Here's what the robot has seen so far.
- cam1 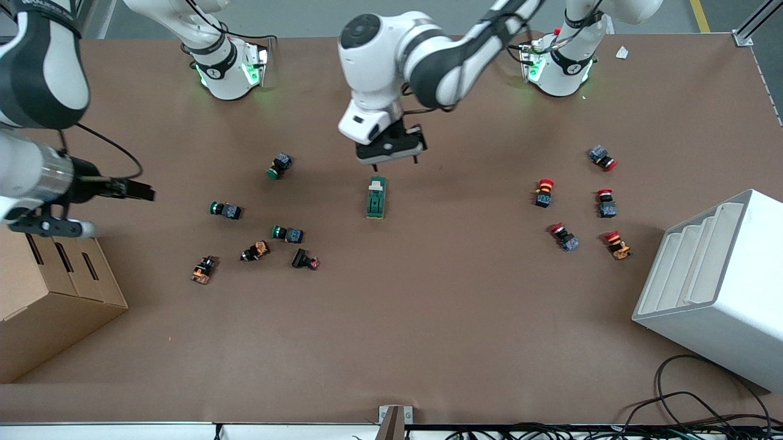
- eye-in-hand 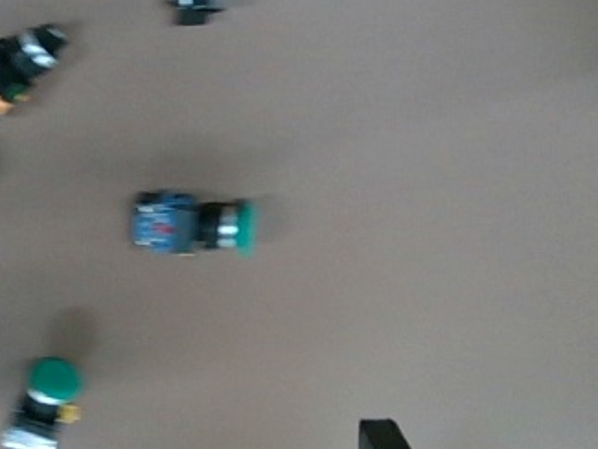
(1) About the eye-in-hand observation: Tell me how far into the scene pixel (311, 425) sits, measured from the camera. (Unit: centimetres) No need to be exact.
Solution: 58
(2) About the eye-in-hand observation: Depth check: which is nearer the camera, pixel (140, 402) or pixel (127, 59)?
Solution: pixel (127, 59)
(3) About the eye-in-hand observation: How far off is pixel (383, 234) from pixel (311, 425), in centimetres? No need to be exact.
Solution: 17
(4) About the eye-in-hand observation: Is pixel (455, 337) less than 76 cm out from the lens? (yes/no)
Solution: Yes
